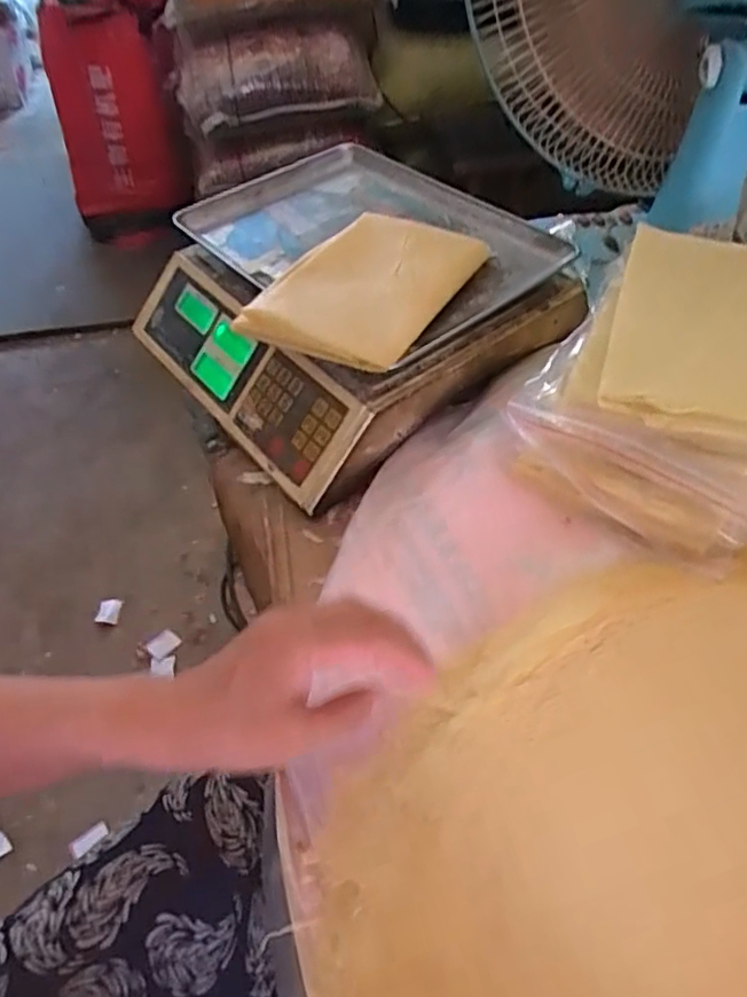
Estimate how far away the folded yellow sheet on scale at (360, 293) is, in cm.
59.1
